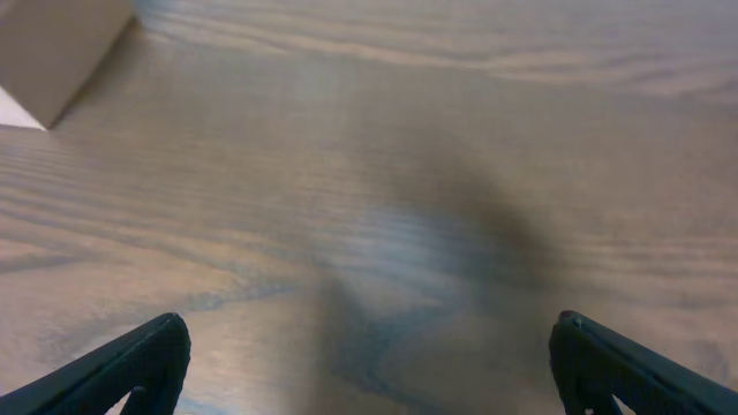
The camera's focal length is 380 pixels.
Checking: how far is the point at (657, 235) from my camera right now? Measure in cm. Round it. 22 centimeters
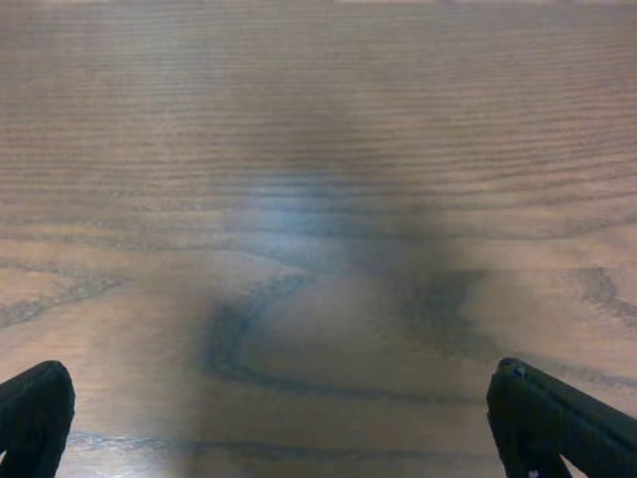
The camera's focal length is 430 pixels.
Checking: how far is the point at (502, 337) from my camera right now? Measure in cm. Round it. 19 centimeters
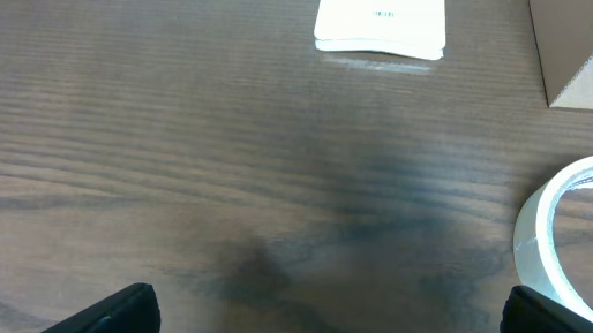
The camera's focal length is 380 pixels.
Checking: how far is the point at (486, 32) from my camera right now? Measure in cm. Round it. 23 centimeters
